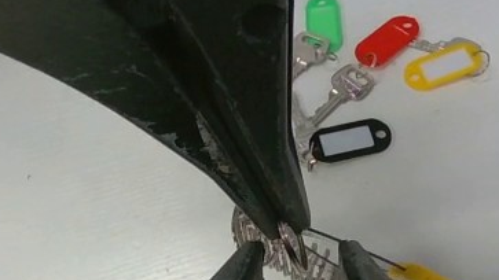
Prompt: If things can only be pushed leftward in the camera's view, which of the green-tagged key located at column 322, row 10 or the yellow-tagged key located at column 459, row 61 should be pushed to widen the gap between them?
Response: the green-tagged key

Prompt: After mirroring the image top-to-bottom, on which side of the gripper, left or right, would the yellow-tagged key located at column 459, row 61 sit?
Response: right

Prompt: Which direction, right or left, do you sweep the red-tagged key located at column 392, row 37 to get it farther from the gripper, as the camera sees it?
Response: right

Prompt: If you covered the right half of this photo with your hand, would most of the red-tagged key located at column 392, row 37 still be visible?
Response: no

